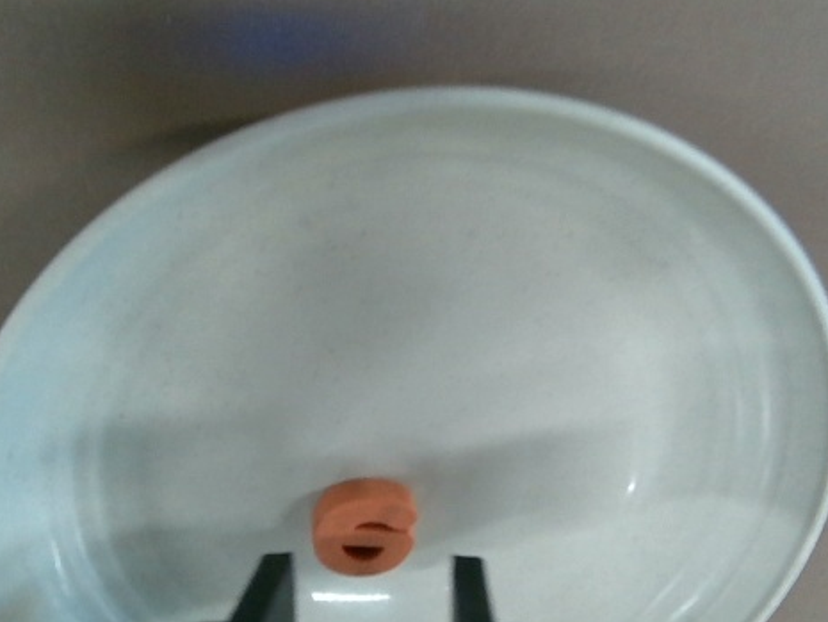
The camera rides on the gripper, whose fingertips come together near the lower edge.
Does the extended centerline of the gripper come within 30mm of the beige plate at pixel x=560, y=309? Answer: No
